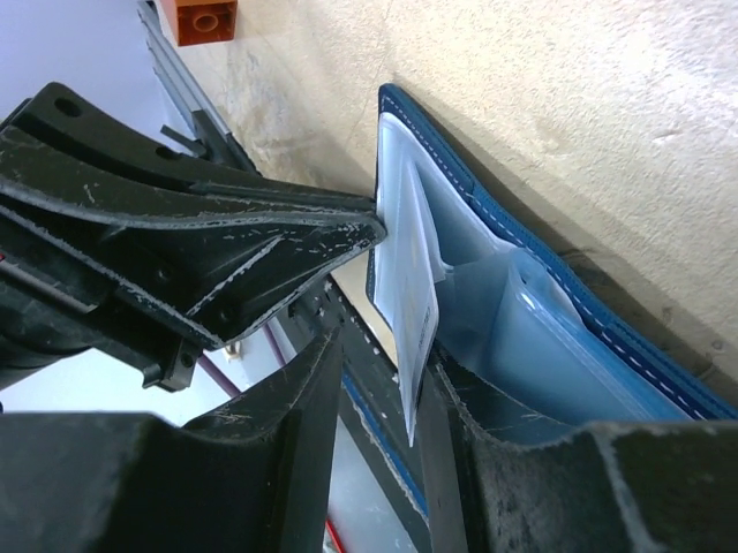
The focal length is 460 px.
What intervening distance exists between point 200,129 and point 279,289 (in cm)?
26.0

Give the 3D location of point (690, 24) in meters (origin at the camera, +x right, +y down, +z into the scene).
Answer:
(0.049, -0.041, 0.071)

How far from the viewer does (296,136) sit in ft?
0.753

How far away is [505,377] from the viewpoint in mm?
128

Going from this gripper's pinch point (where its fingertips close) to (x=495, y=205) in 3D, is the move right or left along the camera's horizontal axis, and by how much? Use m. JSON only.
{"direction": "right", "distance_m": 0.031}

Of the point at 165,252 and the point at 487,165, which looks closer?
the point at 487,165

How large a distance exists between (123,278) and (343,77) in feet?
0.346

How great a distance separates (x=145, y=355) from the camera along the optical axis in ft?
0.545

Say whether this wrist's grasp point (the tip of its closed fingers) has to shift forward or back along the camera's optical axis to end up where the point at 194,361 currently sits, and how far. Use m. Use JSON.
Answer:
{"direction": "forward", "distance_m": 0.031}

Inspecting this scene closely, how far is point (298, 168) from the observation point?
0.243 m

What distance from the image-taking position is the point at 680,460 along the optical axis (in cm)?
3.2

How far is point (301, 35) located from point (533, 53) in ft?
0.405

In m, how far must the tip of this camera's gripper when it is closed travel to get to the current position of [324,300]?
0.129

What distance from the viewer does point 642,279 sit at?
0.092 meters

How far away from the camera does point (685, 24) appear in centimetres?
7.1

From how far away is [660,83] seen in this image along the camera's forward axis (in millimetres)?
77

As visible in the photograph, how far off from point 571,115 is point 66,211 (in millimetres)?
136

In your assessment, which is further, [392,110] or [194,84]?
[194,84]

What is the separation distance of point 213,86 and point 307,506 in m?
0.337

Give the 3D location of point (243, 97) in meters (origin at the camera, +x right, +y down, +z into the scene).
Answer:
(-0.084, -0.117, 0.283)

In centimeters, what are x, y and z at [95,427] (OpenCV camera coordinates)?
(-2.1, 1.1, 3.4)

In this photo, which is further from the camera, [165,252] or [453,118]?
[165,252]

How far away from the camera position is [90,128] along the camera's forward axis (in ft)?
0.486

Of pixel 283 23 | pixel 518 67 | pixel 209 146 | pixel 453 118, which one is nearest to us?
pixel 518 67

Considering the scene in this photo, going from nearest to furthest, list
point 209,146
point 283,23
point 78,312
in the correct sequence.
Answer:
point 78,312
point 283,23
point 209,146

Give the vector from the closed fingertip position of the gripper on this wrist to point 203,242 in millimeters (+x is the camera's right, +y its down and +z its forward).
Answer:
(-60, -32, 11)
